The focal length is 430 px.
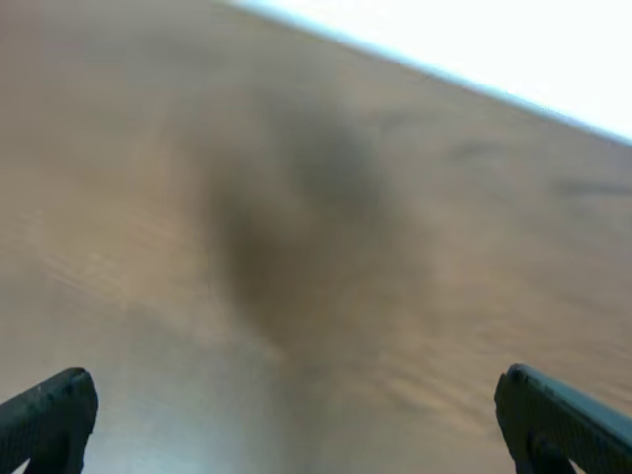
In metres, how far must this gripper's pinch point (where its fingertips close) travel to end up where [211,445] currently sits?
0.24

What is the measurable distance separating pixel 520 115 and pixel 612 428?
1.537 feet

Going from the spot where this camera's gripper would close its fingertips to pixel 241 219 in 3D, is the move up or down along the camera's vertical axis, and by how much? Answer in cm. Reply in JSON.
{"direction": "up", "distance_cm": 4.9}

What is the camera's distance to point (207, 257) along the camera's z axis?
0.34m

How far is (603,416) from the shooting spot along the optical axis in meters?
0.07

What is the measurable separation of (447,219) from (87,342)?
1.050 ft

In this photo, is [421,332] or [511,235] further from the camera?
[511,235]

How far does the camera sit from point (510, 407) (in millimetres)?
93

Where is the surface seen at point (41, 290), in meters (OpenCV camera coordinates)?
(-0.206, 0.040, 0.311)

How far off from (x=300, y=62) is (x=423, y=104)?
0.439 feet

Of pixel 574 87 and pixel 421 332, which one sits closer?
pixel 421 332

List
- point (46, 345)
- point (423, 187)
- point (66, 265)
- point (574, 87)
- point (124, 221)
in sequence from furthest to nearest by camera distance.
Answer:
point (574, 87)
point (423, 187)
point (124, 221)
point (66, 265)
point (46, 345)

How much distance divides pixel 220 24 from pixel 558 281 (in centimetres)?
41.7

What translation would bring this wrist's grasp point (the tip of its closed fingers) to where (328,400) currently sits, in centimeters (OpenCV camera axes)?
(1.4, 9.1, 23.0)

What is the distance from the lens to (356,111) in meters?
0.43

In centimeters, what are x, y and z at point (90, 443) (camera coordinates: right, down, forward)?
(-15.4, 14.1, 28.3)

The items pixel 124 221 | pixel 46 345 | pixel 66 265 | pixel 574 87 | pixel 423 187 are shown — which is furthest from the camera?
pixel 574 87

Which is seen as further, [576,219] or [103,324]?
[576,219]

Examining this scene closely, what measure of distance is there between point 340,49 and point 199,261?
273 mm

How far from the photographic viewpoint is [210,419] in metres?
0.30

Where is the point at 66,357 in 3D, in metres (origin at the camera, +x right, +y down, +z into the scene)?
(-0.180, 0.087, 0.298)

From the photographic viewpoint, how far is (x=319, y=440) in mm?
314

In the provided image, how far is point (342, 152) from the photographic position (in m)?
0.41

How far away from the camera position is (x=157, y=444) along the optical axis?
11.46 inches

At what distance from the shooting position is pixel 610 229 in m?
0.44

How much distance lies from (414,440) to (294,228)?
7.57 inches

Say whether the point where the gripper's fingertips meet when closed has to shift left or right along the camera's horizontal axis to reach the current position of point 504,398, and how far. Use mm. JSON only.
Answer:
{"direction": "right", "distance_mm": 46}
